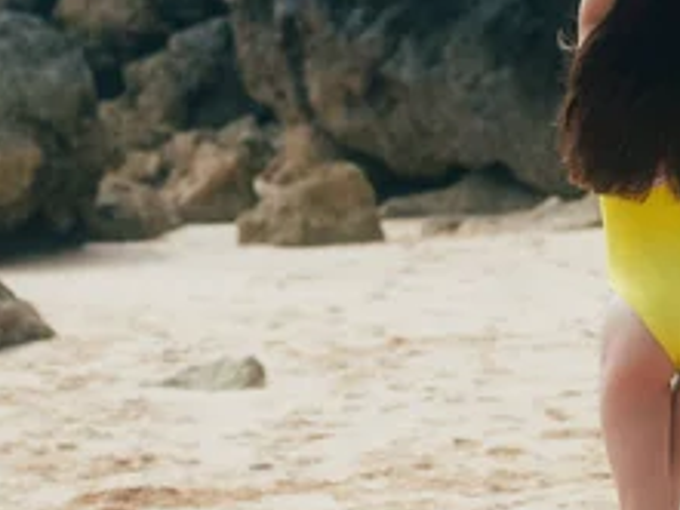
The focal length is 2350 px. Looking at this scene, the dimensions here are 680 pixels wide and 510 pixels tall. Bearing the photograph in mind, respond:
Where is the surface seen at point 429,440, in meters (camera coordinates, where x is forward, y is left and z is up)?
(7.49, -0.28, -0.59)

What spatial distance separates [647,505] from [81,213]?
1134cm

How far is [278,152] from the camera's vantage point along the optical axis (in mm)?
18381

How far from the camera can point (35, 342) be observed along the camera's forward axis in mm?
10456

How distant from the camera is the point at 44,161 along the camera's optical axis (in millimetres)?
14434

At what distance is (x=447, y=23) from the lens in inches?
646

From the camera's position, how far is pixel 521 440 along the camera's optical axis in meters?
7.39

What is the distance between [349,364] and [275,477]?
2.28m

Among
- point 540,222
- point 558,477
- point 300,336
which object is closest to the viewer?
point 558,477

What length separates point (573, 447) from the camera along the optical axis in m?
7.23

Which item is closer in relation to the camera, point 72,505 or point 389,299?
point 72,505

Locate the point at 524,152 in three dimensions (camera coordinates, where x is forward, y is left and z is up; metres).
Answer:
(15.99, -1.26, 0.70)

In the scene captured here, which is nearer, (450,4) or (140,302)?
(140,302)

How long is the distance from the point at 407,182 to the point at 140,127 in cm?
404

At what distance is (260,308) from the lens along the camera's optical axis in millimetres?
11394

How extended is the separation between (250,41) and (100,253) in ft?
12.0

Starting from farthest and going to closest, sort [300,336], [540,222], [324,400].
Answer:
[540,222], [300,336], [324,400]

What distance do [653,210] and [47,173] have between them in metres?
10.9

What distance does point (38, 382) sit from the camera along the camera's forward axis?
30.5 ft

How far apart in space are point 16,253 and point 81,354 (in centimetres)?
466

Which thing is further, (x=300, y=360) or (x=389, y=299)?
(x=389, y=299)

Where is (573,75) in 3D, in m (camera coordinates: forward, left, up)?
(3.89, -0.39, 0.30)

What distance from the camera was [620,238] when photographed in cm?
387
